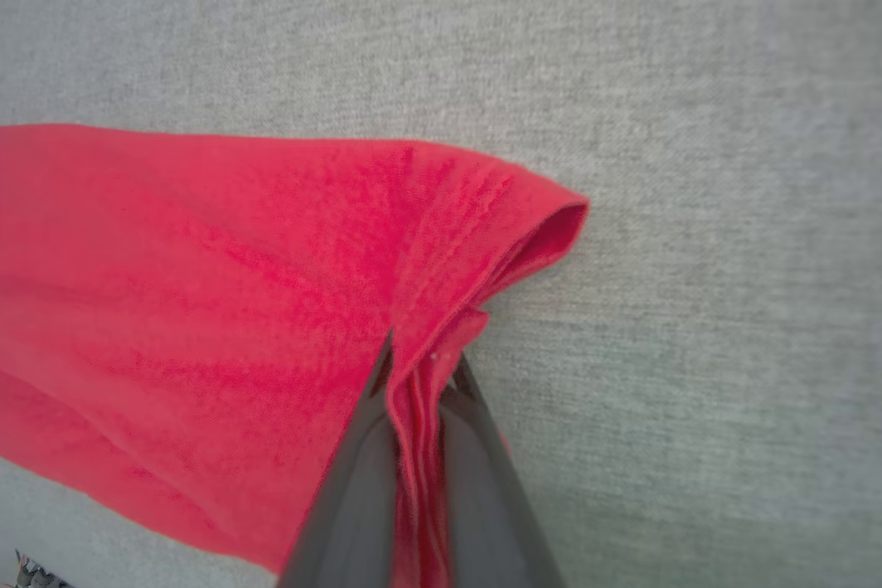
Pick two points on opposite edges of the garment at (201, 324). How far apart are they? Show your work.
True span ≈ 13.6 cm
Edge pixels: (162, 533), (236, 137)
Span in the image = sqrt((236 - 162)^2 + (533 - 137)^2) = 403 px
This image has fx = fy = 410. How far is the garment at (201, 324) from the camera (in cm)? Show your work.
Distance = focal length * true span / span in the image = 410 * 13.6 / 403 = 13.8 cm
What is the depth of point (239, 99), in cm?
12.6
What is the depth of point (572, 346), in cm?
9.4
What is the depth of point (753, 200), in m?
0.082
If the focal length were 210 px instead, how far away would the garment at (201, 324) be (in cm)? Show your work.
Distance = focal length * true span / span in the image = 210 * 13.6 / 403 = 7.1 cm
